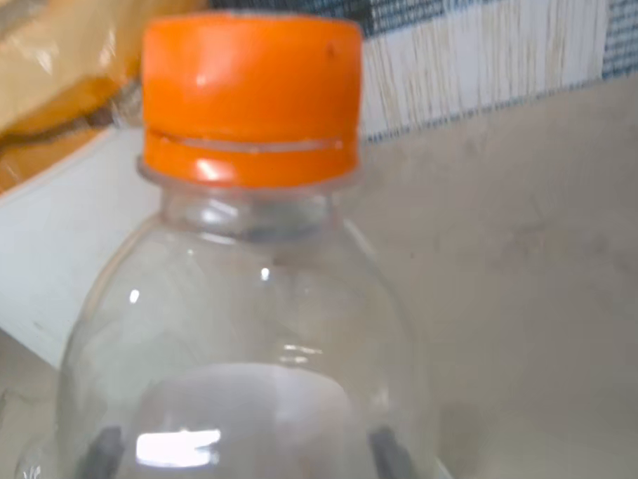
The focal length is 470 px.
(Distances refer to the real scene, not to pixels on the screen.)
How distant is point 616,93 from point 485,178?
15.7cm

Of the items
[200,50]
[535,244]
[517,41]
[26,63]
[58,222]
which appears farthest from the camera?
[517,41]

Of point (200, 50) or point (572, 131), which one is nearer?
point (200, 50)

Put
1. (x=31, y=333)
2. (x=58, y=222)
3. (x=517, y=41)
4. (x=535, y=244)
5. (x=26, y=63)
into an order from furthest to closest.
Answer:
(x=517, y=41), (x=535, y=244), (x=31, y=333), (x=58, y=222), (x=26, y=63)

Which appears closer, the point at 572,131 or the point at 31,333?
the point at 31,333

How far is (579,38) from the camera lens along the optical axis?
50.4 centimetres

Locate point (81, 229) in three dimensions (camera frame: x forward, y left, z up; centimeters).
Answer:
(23.3, 12.5, 0.5)

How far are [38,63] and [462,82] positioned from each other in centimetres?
45.2

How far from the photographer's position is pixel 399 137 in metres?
0.54

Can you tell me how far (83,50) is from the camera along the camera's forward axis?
0.19 metres

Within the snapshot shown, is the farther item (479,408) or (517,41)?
(517,41)

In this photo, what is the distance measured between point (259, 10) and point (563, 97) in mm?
320

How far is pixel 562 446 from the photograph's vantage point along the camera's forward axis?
326mm

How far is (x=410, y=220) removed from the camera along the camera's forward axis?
0.46 meters

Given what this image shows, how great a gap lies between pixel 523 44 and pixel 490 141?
99mm

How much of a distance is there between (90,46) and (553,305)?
352mm

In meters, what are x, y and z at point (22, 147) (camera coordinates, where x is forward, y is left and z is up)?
(0.214, 0.148, 0.042)

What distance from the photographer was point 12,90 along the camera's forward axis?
175 millimetres

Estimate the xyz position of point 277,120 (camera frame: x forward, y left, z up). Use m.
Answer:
(0.059, 0.006, 0.014)

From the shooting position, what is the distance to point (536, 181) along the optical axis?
1.511ft

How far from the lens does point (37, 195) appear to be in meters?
0.21

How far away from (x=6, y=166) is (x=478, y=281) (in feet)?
1.13

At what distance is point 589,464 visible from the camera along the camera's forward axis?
318 mm
